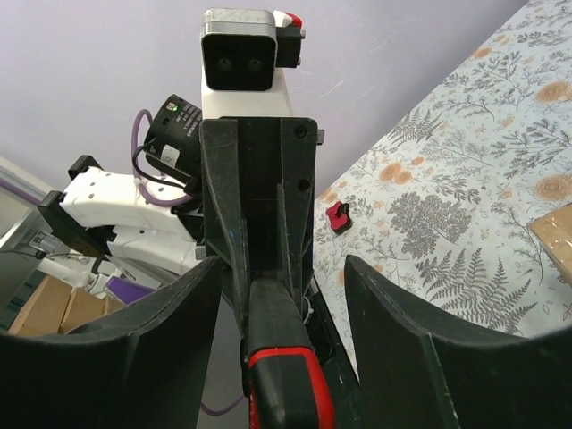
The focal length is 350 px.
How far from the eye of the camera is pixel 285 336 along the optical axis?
0.289 ft

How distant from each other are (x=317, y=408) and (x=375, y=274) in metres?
0.058

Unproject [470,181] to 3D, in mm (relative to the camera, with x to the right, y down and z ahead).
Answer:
(271, -54, 512)

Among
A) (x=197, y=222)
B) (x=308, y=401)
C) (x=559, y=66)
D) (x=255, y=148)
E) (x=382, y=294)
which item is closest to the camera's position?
(x=308, y=401)

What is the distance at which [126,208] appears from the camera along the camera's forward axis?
0.406 m

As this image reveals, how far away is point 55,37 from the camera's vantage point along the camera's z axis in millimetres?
591

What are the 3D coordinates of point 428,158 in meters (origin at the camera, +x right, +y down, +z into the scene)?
(0.247, -0.104, 0.609)

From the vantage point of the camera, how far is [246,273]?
0.171m

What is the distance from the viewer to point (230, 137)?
20.1cm

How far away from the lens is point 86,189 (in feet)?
1.408

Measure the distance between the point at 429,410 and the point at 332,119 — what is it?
29.17 inches

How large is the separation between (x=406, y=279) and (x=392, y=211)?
0.461 ft

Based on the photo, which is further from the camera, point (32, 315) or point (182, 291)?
point (32, 315)

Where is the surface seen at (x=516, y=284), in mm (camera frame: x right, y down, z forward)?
(253, 73, 383)

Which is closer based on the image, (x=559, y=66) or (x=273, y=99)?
(x=273, y=99)

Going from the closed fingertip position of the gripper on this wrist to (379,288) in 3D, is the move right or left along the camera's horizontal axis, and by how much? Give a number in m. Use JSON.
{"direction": "right", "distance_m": 0.029}

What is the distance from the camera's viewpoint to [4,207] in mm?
838

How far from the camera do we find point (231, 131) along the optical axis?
0.660 ft

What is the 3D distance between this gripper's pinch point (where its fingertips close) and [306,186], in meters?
0.069

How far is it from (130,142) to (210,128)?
57.6 centimetres

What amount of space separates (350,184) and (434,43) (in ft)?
1.119

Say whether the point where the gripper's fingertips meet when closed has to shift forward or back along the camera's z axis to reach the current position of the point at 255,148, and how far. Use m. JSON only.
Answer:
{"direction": "forward", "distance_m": 0.065}

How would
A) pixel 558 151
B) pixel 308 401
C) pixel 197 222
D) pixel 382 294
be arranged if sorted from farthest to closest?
pixel 558 151, pixel 197 222, pixel 382 294, pixel 308 401

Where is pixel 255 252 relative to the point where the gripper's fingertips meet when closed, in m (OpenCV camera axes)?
(-0.019, 0.003, 0.082)

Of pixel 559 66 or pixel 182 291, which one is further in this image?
pixel 559 66

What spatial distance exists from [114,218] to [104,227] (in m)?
0.063

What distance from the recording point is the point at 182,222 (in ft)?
1.227
